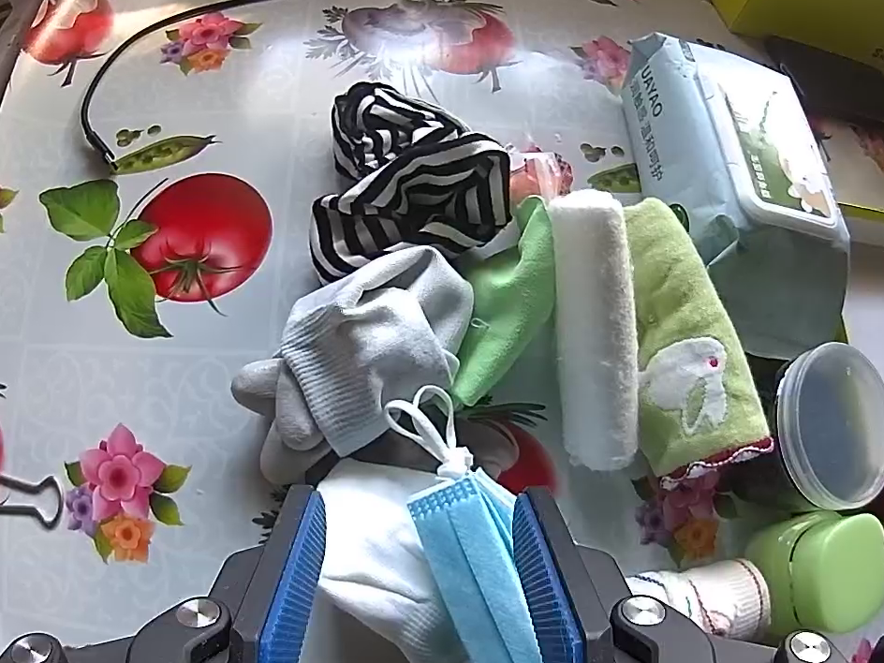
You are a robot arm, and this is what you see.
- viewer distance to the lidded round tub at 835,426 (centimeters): 19
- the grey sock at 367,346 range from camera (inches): 8
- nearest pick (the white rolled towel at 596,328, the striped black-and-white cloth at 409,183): white rolled towel
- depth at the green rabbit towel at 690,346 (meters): 0.20
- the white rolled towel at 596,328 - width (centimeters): 3
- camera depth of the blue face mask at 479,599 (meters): 0.17
